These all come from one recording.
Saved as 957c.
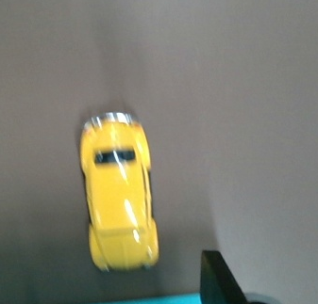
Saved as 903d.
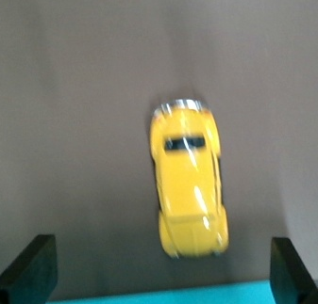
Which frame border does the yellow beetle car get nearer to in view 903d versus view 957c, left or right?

Right

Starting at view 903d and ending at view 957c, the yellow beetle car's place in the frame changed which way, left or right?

Left

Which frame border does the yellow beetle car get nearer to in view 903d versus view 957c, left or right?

Right

